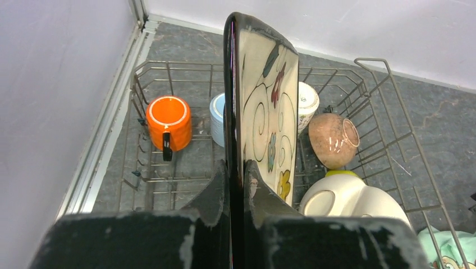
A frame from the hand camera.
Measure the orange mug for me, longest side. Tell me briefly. Estimated 113 mm.
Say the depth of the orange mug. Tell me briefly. 463 mm from the camera.
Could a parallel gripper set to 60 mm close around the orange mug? no
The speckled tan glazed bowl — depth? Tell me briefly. 499 mm or so.
